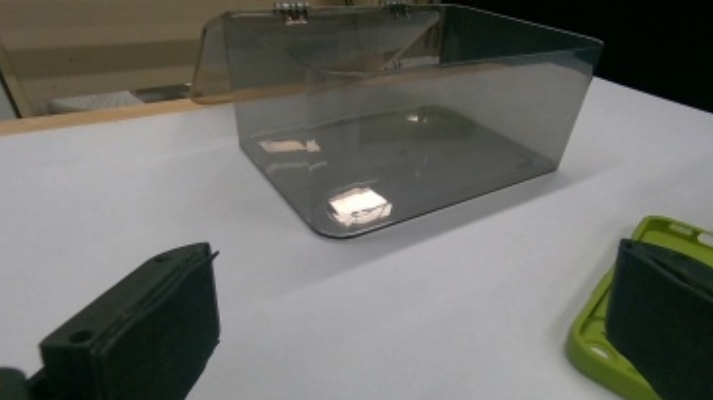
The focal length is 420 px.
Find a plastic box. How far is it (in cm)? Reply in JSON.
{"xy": [408, 103], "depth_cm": 22.0}
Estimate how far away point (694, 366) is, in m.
0.072
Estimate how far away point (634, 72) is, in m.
1.138
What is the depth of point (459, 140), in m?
0.258
